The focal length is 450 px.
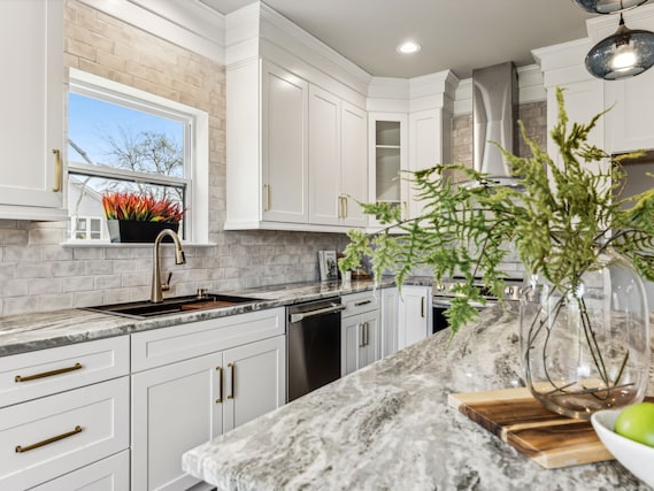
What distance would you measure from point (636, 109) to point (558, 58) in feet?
2.47

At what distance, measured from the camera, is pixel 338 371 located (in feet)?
10.0

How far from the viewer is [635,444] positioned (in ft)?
1.85

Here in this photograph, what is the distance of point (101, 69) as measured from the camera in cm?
233

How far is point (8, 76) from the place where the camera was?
1.67 m

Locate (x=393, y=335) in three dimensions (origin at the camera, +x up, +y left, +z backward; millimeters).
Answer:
(-748, -554, -3801)

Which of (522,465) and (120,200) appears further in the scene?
(120,200)

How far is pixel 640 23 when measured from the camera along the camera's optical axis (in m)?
3.10

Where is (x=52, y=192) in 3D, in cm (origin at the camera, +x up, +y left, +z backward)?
(22, 112, -181)

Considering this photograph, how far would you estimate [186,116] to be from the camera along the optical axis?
2.88 m

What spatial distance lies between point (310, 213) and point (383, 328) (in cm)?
112

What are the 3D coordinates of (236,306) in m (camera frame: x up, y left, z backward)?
(-0.31, 0.46, -2.27)

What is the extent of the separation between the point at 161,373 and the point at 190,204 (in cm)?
130

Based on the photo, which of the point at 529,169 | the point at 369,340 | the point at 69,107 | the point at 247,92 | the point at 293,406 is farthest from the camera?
the point at 369,340

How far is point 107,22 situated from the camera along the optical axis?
2.35 metres

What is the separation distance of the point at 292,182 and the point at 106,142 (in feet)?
4.03

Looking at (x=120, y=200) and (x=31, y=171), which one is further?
(x=120, y=200)

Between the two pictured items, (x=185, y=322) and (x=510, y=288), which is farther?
(x=510, y=288)

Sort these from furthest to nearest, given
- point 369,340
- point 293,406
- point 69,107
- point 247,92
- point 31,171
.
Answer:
point 369,340 > point 247,92 > point 69,107 > point 31,171 > point 293,406

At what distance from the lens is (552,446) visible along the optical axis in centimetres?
69

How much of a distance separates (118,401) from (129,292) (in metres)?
0.84

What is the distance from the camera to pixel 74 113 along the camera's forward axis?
2.31m

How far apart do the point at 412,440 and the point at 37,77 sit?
1913 mm
